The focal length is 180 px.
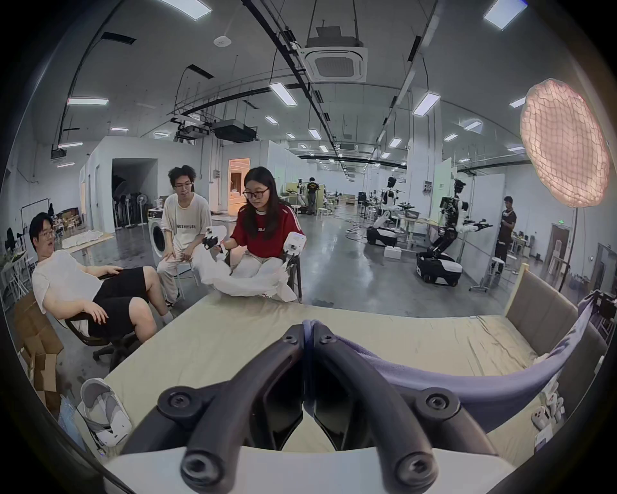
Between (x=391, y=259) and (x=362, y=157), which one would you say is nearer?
(x=391, y=259)

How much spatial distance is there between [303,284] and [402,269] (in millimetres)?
1654

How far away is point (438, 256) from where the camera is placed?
2247mm

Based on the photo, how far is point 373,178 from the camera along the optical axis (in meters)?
6.410

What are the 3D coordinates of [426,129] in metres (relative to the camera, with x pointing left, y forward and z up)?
(-3.756, 4.220, 3.761)

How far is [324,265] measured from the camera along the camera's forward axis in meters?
2.793

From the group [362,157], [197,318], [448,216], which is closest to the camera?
[197,318]

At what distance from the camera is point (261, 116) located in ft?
18.901

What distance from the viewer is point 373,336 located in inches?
28.93

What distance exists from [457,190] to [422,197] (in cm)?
328.3

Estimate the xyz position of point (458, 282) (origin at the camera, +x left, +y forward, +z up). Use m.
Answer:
(-2.347, 2.210, -0.546)

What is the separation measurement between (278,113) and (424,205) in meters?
6.181

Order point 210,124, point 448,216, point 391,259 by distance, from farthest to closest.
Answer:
point 210,124, point 391,259, point 448,216

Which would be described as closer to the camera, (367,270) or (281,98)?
(367,270)

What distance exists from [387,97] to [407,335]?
680.3cm

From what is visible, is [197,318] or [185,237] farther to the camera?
[185,237]

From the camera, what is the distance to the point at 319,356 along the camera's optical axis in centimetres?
7.9

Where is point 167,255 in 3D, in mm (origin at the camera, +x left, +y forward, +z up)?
(1226, 1270, -66)

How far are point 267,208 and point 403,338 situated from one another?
1036 millimetres

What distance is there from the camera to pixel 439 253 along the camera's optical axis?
2.226 m

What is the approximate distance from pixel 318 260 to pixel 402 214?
88.96 inches

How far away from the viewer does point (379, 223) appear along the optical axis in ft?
12.656

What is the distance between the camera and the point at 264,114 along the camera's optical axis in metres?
5.720
